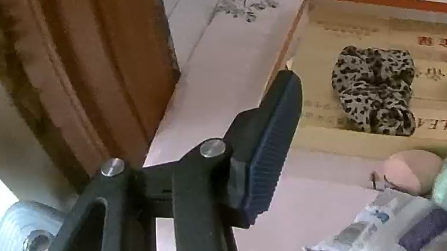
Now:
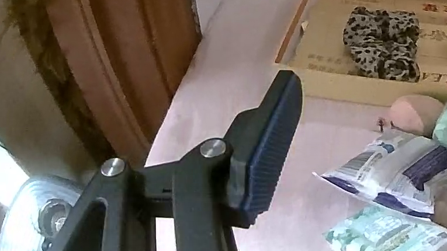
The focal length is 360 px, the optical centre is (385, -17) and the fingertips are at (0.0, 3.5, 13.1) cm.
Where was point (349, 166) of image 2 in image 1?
[342, 240]
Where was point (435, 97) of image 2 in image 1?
[433, 151]
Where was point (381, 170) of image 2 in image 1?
[376, 245]
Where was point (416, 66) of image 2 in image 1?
[411, 116]
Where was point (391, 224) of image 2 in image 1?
out of view
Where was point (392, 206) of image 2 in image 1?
out of view
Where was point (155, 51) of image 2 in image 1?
[129, 98]
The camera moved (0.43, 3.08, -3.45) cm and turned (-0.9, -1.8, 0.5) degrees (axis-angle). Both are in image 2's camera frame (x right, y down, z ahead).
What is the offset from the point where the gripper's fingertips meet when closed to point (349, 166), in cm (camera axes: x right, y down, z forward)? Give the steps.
Match in image 1: (342, 240)
Lens distortion: too large to triangulate
Depth by eye: about 20.7 cm
Right of the camera: about -2.3 cm
Down from the camera: about 11.7 cm
From the fingertips = (right, down, depth) - fingertips = (-2.3, 11.7, 20.7) - (0.0, 3.5, 13.1) = (-2.3, 8.2, 7.6) cm
Between the fingers? no
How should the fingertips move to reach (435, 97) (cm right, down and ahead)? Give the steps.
Match in image 1: (433, 151)
Lens distortion: too large to triangulate
Depth by eye: about 30.0 cm
Right of the camera: about 4.4 cm
Down from the camera: about 9.9 cm
From the fingertips = (right, down, depth) - fingertips = (4.4, 9.9, 30.0) - (0.0, 3.5, 13.1) = (4.4, 6.4, 16.9) cm
Between the fingers? no
